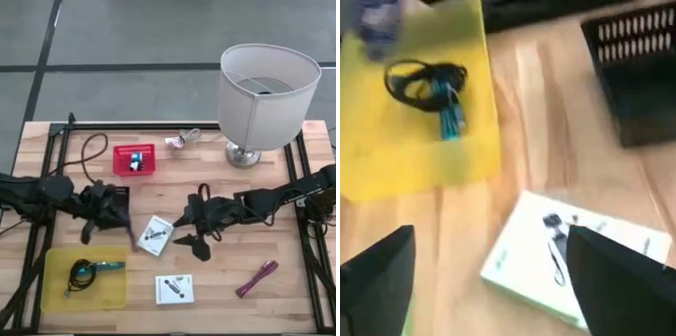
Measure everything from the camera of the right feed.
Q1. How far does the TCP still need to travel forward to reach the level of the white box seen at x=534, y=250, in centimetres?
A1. To be level with the white box seen at x=534, y=250, the gripper must still advance 12.9 cm.

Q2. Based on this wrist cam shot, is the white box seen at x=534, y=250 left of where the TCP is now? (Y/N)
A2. N

